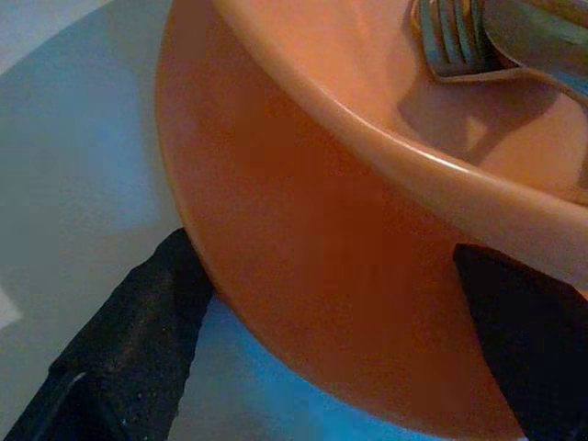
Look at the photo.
**I want to know how far the surface at (64, 95) is from the metal fork at (455, 41). A rough figure will do. Tell me briefly.**
0.13 m or so.

**Taking 0.2 m as the threshold, is the metal fork at (455, 41) beyond it from the camera?**
No

**Measure how far the surface at (23, 54) and the surface at (488, 134) are from each other. A rough figure will do. Tell me briefly.**
Approximately 0.16 m.

**checking depth order, the surface at (23, 54) or the surface at (265, 340) nearer the camera? Tell me briefly.**
That's the surface at (265, 340).

**What depth does the camera see the surface at (480, 80) at? A rough figure will do. Tell me briefly.**
The camera is 0.12 m from the surface at (480, 80).

**Please tell me the depth of the surface at (64, 95) as seen from the camera. A rough figure will do. Tell me briefly.**
Roughly 0.13 m from the viewpoint.

